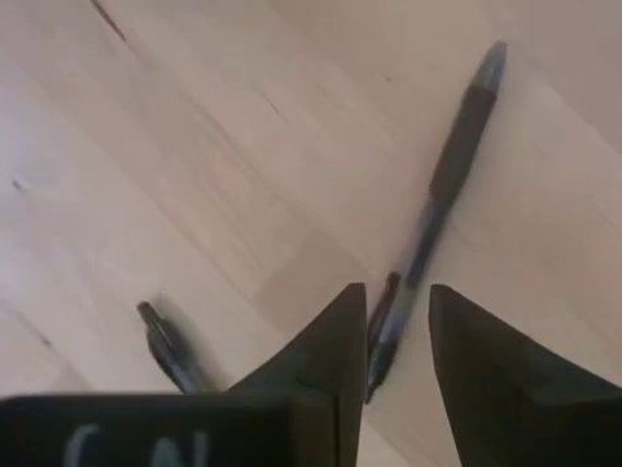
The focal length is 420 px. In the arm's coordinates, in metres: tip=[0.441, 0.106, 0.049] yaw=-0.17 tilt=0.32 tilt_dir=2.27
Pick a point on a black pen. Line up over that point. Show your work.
Black pen: pixel (391, 311)
Going straight down, the gripper lands at: (428, 261)
Offset right in the image: about -0.015 m
Offset up in the image: about -0.021 m
Image right, in the arm's axes = (cos(yaw), sin(yaw)) = (cos(-0.17), sin(-0.17)) = (0.986, -0.169)
Image up, in the arm's axes = (-sin(yaw), cos(yaw)) = (0.169, 0.986)
Move = offset right * image right + offset up * image up = -0.015 * (0.986, -0.169) + (-0.021) * (0.169, 0.986) = (-0.018, -0.018) m
New position = tip + move = (0.441, 0.106) + (-0.018, -0.018) = (0.423, 0.088) m
Distance to move = sqrt((-0.018)^2 + (-0.018)^2) = 0.025 m
Lined up to begin with (within 0.02 m)? 0.025 >= 0.02, so no
